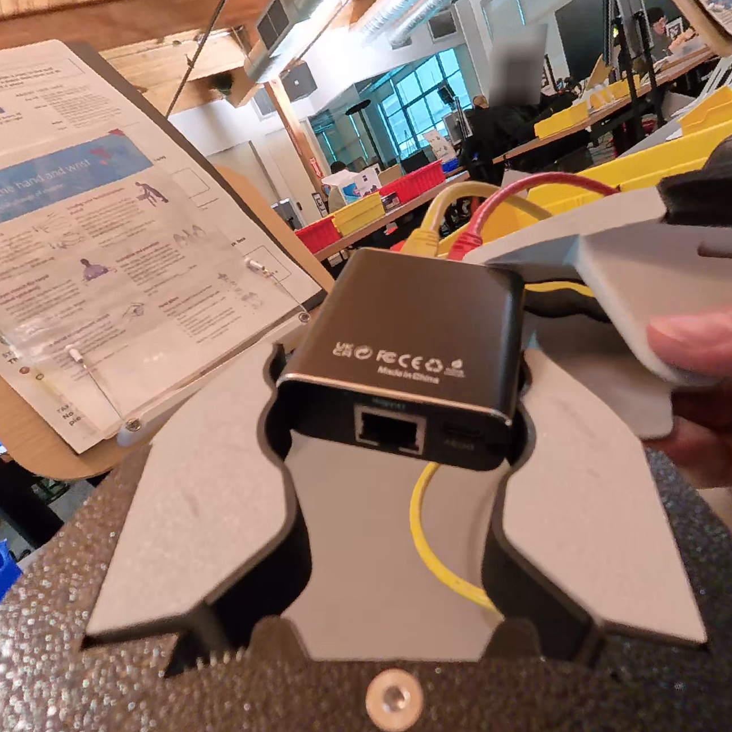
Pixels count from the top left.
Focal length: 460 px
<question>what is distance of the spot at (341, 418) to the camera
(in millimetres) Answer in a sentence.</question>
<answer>The distance between the lens and the spot at (341, 418) is 104mm.</answer>
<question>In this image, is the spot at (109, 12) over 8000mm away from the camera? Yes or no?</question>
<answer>no</answer>
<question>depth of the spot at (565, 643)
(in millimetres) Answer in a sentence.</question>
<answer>The spot at (565, 643) appears at a camera distance of 62mm.</answer>
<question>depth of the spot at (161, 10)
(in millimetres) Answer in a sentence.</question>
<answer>The range from the camera to the spot at (161, 10) is 5009mm.</answer>
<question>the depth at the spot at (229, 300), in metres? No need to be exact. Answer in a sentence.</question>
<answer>The estimated depth of the spot at (229, 300) from the camera is 0.48m.</answer>
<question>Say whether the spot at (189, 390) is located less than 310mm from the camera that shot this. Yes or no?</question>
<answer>no</answer>
